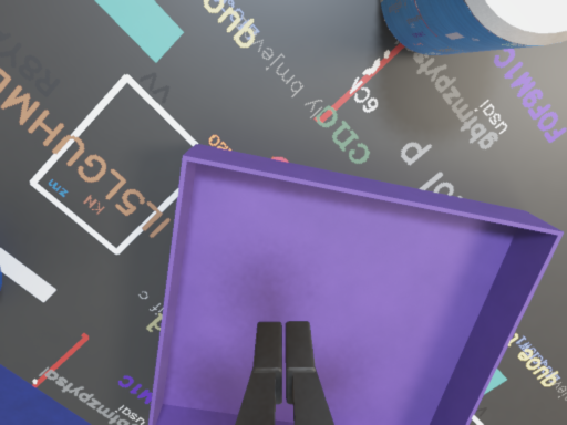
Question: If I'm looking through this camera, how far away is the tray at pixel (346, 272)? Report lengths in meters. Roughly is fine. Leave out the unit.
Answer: 0.30

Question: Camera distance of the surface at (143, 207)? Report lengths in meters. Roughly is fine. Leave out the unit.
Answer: 0.28

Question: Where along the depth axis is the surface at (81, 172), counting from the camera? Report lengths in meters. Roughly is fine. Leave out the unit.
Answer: 0.27

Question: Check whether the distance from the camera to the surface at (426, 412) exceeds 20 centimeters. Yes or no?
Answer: Yes.

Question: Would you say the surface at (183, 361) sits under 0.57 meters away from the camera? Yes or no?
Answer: Yes.

